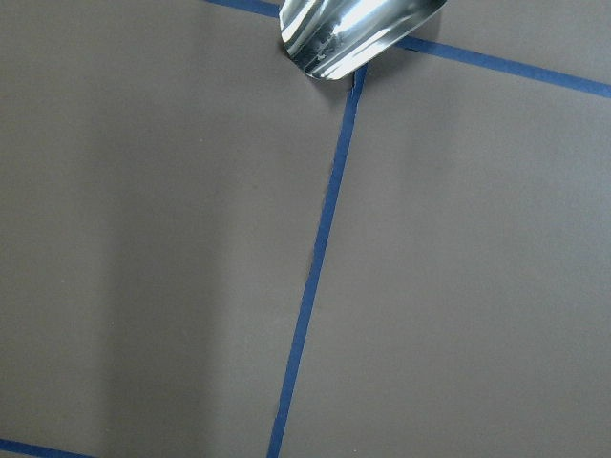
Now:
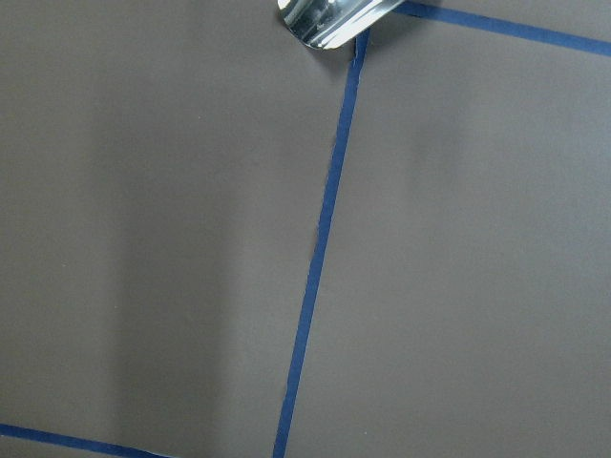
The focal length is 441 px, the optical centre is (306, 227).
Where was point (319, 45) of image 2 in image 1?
[321, 75]
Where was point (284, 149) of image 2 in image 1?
[283, 172]
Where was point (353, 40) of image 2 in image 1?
[353, 72]
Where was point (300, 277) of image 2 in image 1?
[294, 296]
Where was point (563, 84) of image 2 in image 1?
[550, 118]
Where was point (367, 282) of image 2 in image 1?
[359, 303]
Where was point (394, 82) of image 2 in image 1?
[390, 111]
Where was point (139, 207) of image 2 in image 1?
[139, 224]
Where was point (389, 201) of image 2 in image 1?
[382, 225]
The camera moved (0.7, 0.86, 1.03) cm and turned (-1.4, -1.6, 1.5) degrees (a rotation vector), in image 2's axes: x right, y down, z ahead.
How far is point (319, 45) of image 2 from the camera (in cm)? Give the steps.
Match in image 1: (321, 75)
Lens distortion: small
Corrected for the turn = (321, 75) rotated by (1.4, 1.6, -1.5) degrees = (329, 62)
Shift in y = 62 - 45 = 17 px
Pixels from centre = 62 - 227 = -165 px
Depth = (focal length * move down - pixels from centre * move ahead) / shift = (441 * 0.86 - (-165) * 1.03) / 17 = (379.26 - (-169.95)) / 17 = 549.21 / 17 = 32.3 cm
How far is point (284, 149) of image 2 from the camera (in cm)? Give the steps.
Match in image 1: (283, 172)
Lens distortion: small
Corrected for the turn = (283, 172) rotated by (1.4, 1.6, -1.5) degrees = (294, 162)
Shift in y = 162 - 149 = 13 px
Pixels from centre = 162 - 227 = -65 px
Depth = (focal length * move down - pixels from centre * move ahead) / shift = (441 * 0.86 - (-65) * 1.03) / 13 = (379.26 - (-66.95)) / 13 = 446.21 / 13 = 34.3 cm
